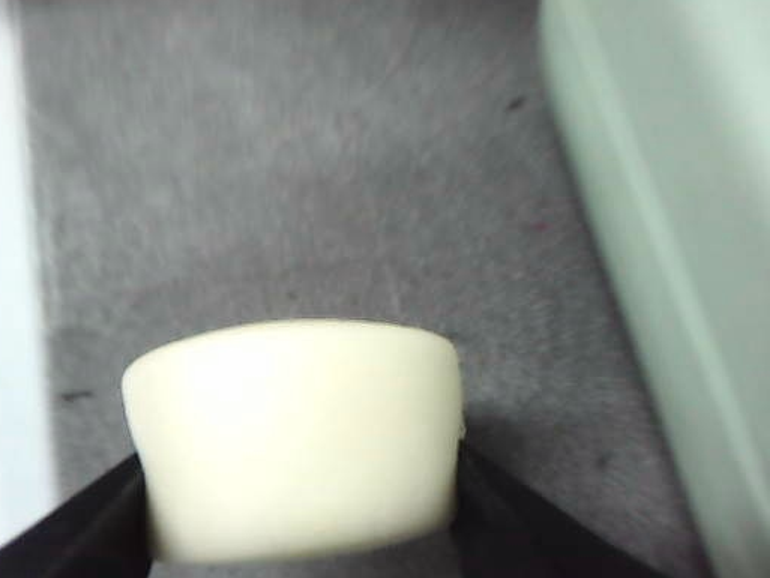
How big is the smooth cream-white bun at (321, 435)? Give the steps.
True span ≈ 5.2 cm
Edges: (140, 455), (461, 421)
Apparent span = √((461 - 140)² + (455 - 421)²) = 323 px
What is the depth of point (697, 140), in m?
0.116
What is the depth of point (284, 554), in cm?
9.2
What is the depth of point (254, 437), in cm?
9.5
